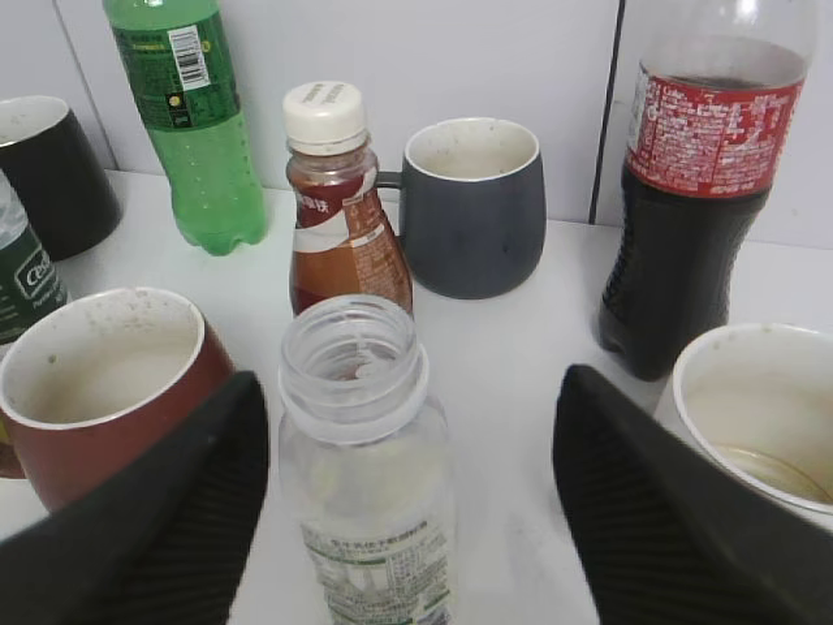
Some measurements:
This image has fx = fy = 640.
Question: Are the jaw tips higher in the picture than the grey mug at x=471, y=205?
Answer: no

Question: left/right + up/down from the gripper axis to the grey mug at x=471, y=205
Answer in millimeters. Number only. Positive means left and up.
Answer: (-35, -25)

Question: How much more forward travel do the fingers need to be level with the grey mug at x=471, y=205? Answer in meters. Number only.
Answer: 0.220

